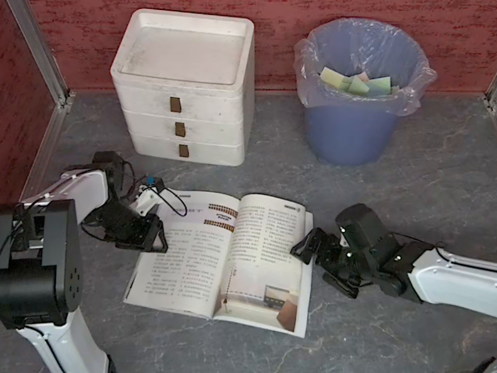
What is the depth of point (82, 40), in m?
1.138
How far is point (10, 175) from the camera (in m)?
1.032
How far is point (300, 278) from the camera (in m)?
0.894
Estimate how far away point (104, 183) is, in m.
0.705
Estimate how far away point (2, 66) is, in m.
0.999
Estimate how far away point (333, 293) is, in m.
0.894
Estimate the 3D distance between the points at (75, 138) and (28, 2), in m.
0.332
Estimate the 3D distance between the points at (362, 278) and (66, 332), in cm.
45.7
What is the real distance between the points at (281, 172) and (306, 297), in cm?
30.1
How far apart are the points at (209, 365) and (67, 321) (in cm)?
36.4
